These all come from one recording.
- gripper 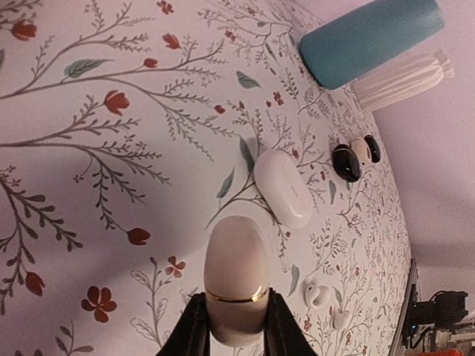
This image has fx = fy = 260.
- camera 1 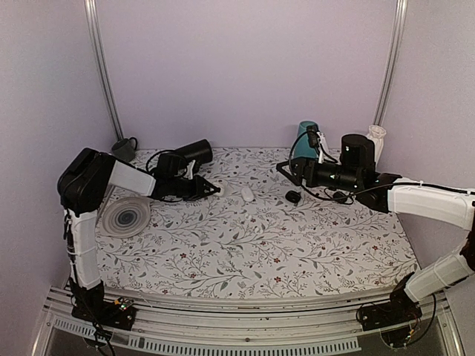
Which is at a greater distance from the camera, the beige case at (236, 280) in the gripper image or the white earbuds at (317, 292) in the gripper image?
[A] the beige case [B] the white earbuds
[B] the white earbuds
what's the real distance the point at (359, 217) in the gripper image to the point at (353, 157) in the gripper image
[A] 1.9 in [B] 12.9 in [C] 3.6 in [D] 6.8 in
[C] 3.6 in
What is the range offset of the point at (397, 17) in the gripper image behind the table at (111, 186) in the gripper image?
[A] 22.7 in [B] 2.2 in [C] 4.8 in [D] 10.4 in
[C] 4.8 in
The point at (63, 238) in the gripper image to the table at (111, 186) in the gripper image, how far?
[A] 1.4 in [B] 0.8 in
[A] 1.4 in
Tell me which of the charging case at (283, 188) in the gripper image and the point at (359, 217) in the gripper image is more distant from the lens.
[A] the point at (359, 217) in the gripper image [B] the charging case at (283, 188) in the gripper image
[A] the point at (359, 217) in the gripper image
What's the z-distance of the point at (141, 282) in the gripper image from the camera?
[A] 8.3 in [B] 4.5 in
[B] 4.5 in
